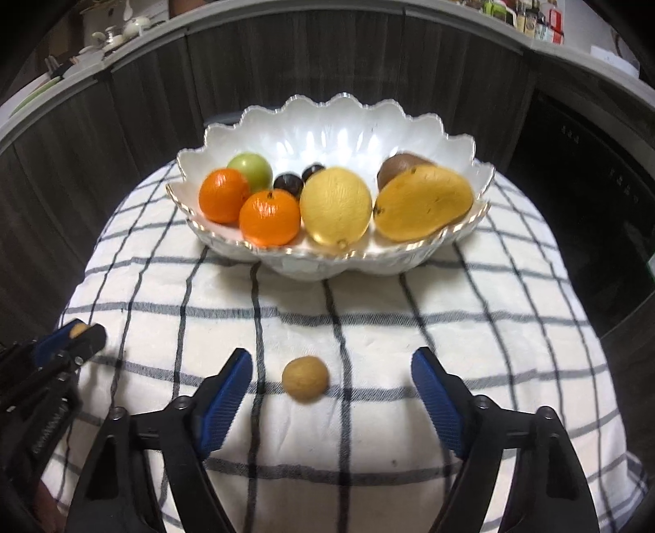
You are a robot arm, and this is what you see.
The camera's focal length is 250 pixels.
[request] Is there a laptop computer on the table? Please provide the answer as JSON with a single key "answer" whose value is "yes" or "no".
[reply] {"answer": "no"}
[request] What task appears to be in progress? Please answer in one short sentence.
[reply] A gripper appears to be about to pick up the small round brown item in front of the bowl, possibly to place it with the fruit.
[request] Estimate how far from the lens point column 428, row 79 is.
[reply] 48.0 cm or so.
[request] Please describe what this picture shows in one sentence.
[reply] A white scalloped bowl of assorted fruit stands on a round table covered with a checked cloth, with a small round brown item in front of it and black gripper jaws with blue pads in the foreground.
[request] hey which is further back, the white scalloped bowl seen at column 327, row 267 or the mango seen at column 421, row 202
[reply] Probably the mango.
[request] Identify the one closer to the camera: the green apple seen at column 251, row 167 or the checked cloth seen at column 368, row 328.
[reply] The checked cloth is closest.
